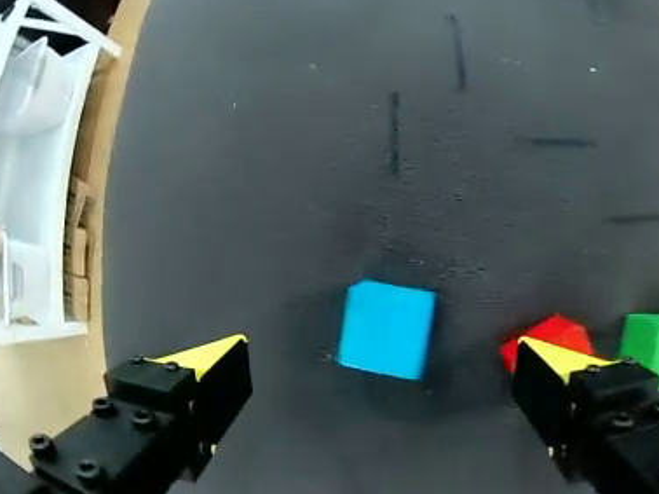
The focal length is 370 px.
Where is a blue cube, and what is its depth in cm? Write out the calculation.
Pixel: (386, 330)
Opposite edges: (344, 322), (427, 336)
Apparent size = √((427 - 344)² + (336 - 322)²) = 84 px
Physical size ≈ 3.0 cm
Distance = focal length × physical size / apparent size = 370 × 3.0 / 84 = 13.2 cm
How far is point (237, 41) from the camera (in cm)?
18.8
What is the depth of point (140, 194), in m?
0.184
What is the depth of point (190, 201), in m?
0.177
